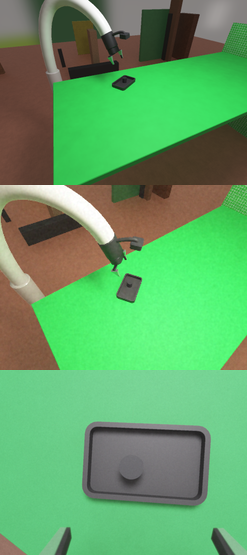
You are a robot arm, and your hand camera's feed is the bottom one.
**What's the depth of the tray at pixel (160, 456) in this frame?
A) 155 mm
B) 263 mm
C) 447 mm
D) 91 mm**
B

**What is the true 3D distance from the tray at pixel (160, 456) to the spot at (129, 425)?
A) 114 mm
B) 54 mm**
B

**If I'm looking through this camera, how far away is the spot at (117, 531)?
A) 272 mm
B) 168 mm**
A

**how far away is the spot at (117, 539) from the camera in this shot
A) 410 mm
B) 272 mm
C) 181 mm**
B

